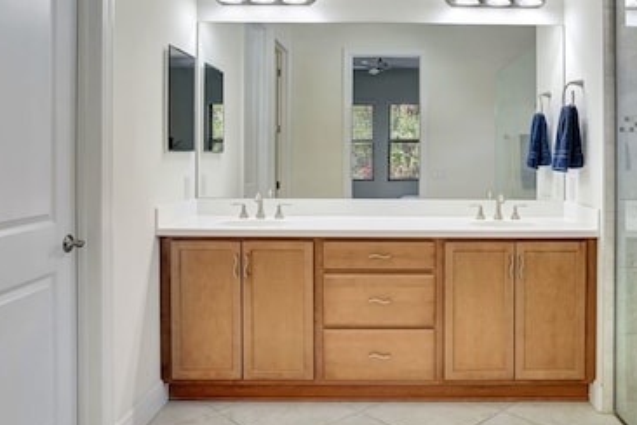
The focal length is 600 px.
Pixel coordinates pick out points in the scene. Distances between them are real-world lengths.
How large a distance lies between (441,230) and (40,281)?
1.59 metres

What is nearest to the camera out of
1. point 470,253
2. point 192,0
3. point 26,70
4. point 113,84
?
point 26,70

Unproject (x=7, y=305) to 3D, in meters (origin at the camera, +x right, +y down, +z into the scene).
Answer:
(-0.89, 0.26, 1.92)

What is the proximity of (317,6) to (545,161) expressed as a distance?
1504mm

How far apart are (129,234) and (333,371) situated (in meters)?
1.09

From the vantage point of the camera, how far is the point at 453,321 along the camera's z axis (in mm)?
2762

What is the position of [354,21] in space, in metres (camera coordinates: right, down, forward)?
(0.20, -1.06, 3.27)

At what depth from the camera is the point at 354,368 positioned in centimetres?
285

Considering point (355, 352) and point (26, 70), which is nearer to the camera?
point (26, 70)

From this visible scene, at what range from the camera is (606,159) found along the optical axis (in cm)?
255

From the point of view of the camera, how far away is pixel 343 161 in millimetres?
3361

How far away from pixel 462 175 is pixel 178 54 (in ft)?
5.26

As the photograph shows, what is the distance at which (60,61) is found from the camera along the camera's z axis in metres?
2.11

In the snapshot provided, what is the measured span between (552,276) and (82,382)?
196 centimetres

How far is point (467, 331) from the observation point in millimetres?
2758

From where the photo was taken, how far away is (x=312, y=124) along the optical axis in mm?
3369

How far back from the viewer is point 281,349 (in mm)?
2879

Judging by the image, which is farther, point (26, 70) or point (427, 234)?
point (427, 234)

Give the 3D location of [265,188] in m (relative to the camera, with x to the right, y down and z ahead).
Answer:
(-0.28, -0.14, 3.41)

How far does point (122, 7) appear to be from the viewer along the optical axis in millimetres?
2394

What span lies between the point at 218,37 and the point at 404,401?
2.14 meters

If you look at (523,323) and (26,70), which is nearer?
(26,70)

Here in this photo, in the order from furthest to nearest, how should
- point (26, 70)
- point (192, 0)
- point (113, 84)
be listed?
1. point (192, 0)
2. point (113, 84)
3. point (26, 70)
